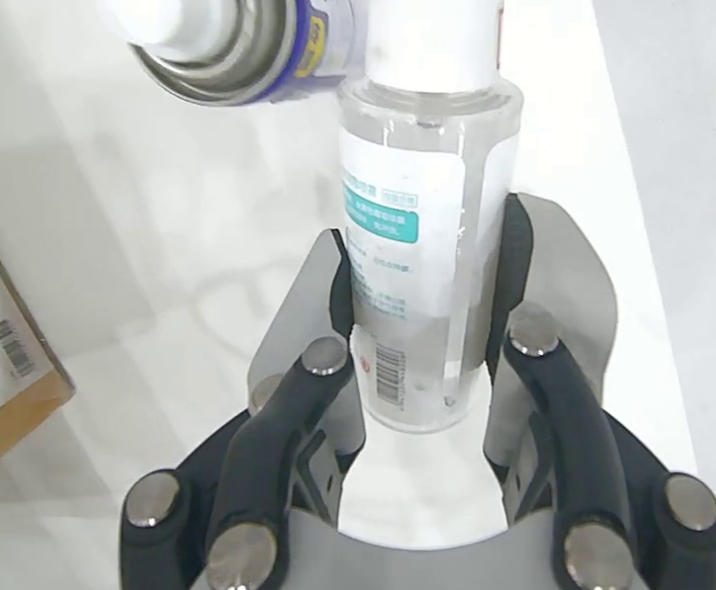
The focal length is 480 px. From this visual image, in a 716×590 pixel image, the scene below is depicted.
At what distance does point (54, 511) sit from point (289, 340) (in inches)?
14.86

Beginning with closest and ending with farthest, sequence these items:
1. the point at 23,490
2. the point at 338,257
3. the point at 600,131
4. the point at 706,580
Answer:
1. the point at 706,580
2. the point at 338,257
3. the point at 600,131
4. the point at 23,490

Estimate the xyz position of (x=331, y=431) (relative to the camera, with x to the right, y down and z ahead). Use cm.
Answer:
(-0.4, 2.3, 8.8)

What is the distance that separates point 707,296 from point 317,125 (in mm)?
736

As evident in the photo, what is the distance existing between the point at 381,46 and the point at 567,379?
66 mm

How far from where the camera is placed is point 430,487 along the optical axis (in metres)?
0.284

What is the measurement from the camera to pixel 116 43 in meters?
0.215

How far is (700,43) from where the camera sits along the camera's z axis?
52.9 centimetres

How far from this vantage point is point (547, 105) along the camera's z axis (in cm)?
17.5

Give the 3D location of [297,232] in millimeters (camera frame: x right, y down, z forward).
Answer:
(-30, -28, 234)

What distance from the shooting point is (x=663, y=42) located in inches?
21.40

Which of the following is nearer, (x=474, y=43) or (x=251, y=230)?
(x=474, y=43)

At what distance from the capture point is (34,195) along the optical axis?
26.6 cm

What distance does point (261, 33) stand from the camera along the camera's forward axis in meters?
0.104

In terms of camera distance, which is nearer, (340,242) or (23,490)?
(340,242)

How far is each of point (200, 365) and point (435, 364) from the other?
0.670 feet

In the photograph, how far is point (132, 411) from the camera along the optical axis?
0.320 m
